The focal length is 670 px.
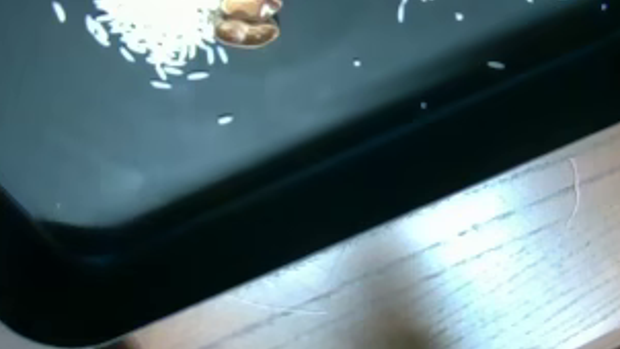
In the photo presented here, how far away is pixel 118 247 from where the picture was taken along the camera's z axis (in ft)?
0.93

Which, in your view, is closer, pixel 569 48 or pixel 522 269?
pixel 569 48

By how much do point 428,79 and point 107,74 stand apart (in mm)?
112

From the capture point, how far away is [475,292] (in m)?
0.31

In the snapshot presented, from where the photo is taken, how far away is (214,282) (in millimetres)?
252

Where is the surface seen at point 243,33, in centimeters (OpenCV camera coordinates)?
(-2.1, -4.7, 23.8)

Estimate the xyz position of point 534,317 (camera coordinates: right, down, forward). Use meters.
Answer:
(0.114, 0.072, 0.321)

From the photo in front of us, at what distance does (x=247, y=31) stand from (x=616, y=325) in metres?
0.24

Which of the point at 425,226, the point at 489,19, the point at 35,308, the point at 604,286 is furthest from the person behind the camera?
the point at 604,286

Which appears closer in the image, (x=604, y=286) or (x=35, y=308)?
(x=35, y=308)

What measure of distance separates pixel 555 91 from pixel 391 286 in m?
0.12

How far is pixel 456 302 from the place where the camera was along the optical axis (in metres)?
0.31

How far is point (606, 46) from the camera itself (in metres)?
0.24

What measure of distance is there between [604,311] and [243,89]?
214 mm

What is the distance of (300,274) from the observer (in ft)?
0.98

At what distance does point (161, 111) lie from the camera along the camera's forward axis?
0.25 metres

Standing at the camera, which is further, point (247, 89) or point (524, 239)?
point (524, 239)

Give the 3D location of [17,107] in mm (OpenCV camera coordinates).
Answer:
(-99, -22, 253)

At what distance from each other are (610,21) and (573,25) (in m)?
0.01

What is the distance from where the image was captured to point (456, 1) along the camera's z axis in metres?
0.23

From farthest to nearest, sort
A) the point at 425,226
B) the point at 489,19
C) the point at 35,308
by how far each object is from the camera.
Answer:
the point at 425,226, the point at 35,308, the point at 489,19

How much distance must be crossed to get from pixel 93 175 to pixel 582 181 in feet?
0.65

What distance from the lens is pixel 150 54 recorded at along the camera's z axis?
0.24m
